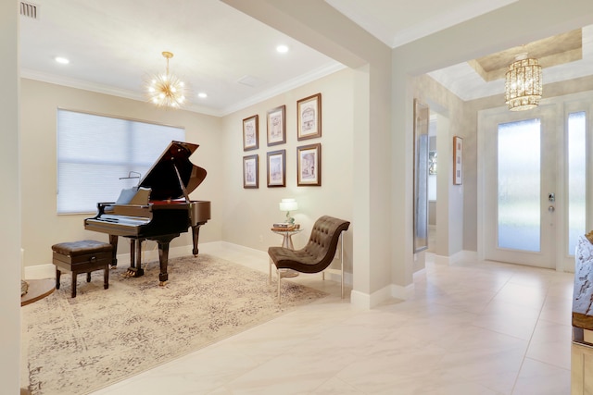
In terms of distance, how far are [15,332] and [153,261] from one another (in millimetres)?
4347

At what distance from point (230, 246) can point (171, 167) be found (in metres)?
2.49

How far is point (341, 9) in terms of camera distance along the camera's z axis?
262 cm

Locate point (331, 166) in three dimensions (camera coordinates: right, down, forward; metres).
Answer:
(0.50, -0.44, 4.12)

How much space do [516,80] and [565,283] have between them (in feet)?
8.89

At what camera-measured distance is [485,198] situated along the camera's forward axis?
5.07 metres

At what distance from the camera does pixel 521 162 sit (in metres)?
4.71

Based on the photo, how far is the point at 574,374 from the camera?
3.07 ft

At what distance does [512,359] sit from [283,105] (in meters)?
4.28

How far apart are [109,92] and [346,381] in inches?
217

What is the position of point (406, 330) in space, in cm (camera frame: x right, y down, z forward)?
(96, 117, 251)

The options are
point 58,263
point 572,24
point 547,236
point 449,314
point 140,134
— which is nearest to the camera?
point 572,24

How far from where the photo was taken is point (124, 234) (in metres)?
3.58

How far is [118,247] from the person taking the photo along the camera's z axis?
4.97m

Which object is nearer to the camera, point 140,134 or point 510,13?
point 510,13

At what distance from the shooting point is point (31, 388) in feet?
5.79

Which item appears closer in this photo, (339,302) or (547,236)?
(339,302)

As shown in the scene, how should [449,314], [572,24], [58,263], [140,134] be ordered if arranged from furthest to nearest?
[140,134]
[58,263]
[449,314]
[572,24]

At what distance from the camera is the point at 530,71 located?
3414 mm

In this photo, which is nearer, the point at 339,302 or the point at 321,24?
the point at 321,24

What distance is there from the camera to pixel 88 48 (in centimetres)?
356

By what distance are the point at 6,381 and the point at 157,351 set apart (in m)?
1.25

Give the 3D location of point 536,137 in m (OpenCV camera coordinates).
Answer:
(3.85, -0.96, 4.57)
